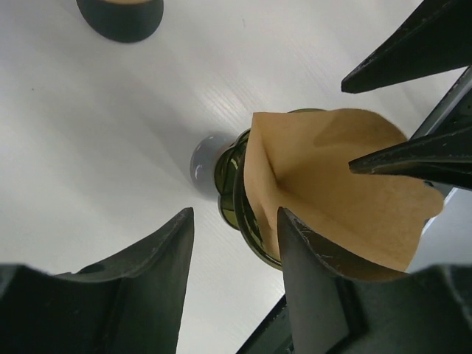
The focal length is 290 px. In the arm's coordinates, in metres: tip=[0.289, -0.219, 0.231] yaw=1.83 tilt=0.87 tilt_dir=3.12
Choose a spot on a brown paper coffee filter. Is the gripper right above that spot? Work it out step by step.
Brown paper coffee filter: at (299, 153)
Going straight down, the gripper lands at: (181, 182)
Offset right in the image ~ 0.038 m
Offset up in the image ~ 0.031 m
Image right, in the arm's axes = (cos(yaw), sin(yaw)) = (cos(1.83), sin(1.83)) = (-0.256, 0.967)
Image up, in the arm's axes = (-sin(yaw), cos(yaw)) = (-0.967, -0.256)
Move = offset right * image right + offset up * image up = 0.038 * (-0.256, 0.967) + 0.031 * (-0.967, -0.256) = (-0.040, 0.029) m
New position = tip + move = (0.289, -0.219) + (-0.040, 0.029) = (0.249, -0.190) m
Length of the move = sqrt((-0.040)**2 + 0.029**2) = 0.049 m
Lined up (within 0.02 m)? 0.049 >= 0.02, so no
